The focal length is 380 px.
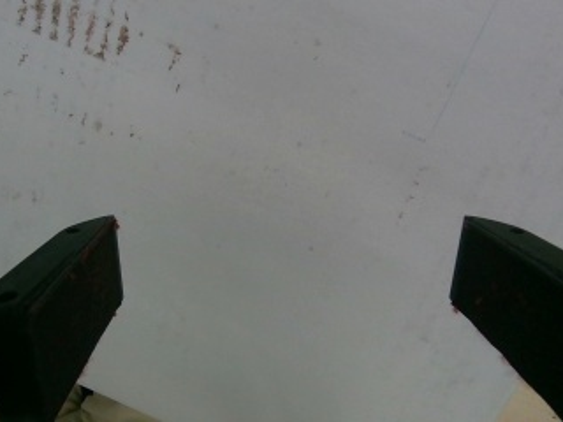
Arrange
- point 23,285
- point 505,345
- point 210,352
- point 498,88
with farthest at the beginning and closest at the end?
point 210,352
point 498,88
point 505,345
point 23,285

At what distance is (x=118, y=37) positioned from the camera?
233 mm

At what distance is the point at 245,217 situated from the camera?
253 mm

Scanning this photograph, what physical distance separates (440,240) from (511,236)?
0.18 m

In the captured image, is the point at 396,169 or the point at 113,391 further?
the point at 113,391

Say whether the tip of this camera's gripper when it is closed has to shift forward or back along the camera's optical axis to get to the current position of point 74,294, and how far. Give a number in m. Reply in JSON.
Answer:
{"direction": "back", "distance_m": 0.044}

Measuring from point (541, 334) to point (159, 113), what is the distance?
22.8cm

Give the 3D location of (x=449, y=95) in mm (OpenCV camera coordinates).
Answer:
(98, -68, 233)

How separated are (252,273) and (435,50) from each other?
0.582ft

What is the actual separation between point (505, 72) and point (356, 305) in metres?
0.17

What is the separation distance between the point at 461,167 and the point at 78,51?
252 millimetres

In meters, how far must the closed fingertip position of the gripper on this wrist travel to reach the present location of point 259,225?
0.14

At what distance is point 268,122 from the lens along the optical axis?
240 millimetres

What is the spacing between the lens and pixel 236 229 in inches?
10.05

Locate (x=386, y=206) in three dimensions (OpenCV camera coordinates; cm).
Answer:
(6.5, -0.3, 24.8)

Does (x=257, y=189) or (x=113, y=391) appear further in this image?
(x=113, y=391)

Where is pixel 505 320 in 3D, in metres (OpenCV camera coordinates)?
(0.046, 0.023, 0.082)

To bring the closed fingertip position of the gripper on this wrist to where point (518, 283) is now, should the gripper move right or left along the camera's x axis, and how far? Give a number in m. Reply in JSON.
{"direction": "right", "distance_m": 0.047}

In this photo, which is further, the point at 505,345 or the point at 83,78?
the point at 83,78

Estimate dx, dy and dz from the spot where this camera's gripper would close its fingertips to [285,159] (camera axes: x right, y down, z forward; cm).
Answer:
(0.3, -3.9, 13.2)

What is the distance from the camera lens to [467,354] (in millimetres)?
267

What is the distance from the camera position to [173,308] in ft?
0.89

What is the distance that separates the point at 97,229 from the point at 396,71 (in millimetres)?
205

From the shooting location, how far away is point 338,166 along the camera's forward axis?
0.24 metres

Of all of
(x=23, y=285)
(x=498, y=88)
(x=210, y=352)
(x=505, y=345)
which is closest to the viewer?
(x=23, y=285)

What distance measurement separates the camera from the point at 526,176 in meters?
0.24

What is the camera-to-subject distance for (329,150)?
24.2cm
